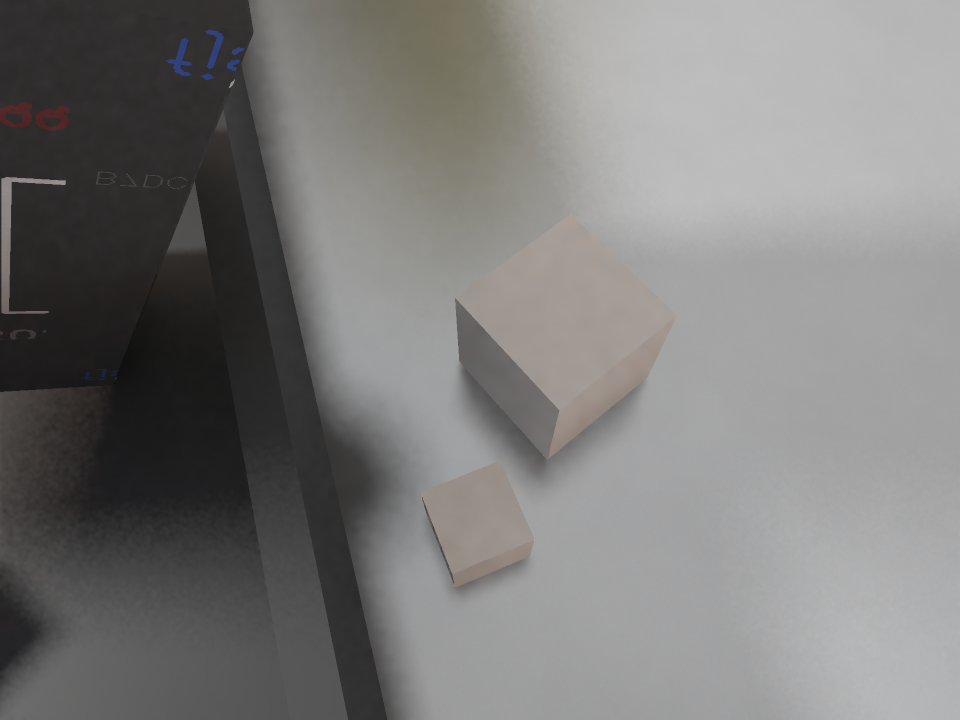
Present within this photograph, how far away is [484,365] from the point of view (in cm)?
26.0

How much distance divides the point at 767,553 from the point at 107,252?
0.691ft

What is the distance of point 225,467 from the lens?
0.868 feet

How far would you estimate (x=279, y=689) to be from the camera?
23.6 cm

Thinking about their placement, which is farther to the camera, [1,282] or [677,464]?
[677,464]

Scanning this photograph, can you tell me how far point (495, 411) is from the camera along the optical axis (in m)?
0.28

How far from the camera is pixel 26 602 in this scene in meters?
0.25

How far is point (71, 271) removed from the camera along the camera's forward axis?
0.19 meters

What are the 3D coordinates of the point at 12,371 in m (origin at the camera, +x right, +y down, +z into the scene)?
(-0.143, 0.004, 0.244)

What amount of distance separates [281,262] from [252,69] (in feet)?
0.35

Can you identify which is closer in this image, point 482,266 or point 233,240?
point 233,240

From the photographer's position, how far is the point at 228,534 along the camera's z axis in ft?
0.84

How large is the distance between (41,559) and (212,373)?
0.258 feet

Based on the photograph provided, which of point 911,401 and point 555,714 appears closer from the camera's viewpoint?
point 555,714

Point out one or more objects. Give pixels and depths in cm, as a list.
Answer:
- cube (560,334): 23.5 cm

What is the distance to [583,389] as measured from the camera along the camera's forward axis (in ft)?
0.75

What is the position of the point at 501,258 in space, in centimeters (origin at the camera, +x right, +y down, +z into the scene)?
(0.8, -3.8, 30.1)

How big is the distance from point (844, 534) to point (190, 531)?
211mm
